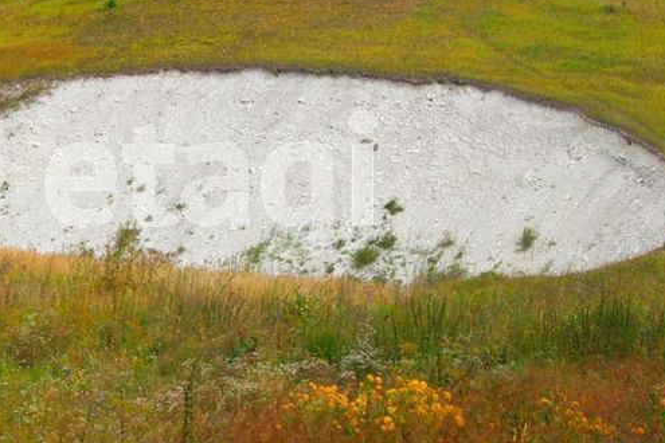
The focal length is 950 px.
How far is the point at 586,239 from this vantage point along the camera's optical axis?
27.0 metres

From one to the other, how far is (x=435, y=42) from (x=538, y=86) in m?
7.43

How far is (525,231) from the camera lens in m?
28.0

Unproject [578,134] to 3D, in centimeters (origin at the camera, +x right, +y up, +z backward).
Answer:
(809, 292, -3273)

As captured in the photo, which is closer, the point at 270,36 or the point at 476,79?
the point at 476,79

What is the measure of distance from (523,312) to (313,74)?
2910 centimetres

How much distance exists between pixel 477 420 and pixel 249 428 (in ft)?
5.00

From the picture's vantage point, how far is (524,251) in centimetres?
2716

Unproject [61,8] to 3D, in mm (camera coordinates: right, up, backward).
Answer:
(-17188, 13528, -58223)

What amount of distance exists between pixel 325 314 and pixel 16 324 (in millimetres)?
3424

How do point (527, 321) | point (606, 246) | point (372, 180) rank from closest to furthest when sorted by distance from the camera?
point (527, 321) < point (606, 246) < point (372, 180)

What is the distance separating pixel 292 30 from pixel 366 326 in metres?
36.7

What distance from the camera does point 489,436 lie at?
624 centimetres

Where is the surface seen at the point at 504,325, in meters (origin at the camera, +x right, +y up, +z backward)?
(1.77, -1.08, -10.31)

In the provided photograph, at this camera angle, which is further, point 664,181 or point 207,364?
point 664,181

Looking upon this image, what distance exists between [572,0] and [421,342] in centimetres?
4270

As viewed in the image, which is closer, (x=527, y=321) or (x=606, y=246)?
(x=527, y=321)

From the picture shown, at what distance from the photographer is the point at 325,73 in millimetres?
39015

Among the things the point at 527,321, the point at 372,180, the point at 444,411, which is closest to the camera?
the point at 444,411

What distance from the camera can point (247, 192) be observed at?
33295 mm

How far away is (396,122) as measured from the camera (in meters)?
35.3

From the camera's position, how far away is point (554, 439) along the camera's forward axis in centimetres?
621

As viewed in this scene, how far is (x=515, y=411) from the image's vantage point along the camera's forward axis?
266 inches
